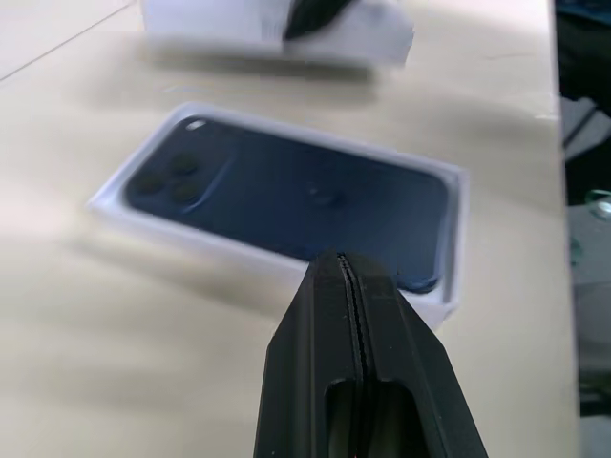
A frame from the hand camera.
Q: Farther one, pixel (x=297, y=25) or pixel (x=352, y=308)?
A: pixel (x=297, y=25)
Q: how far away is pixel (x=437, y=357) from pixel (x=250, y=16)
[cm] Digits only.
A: 23.6
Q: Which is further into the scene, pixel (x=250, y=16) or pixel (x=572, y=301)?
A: pixel (x=250, y=16)
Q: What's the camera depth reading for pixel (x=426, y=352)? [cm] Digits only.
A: 6.4
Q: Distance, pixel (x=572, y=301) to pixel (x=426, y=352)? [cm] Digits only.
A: 16.5
